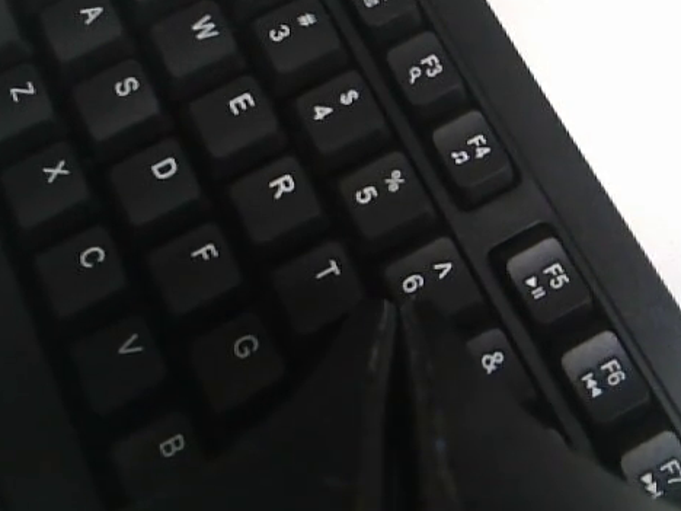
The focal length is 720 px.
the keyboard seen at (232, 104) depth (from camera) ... 6 inches
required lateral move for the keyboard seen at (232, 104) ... Left
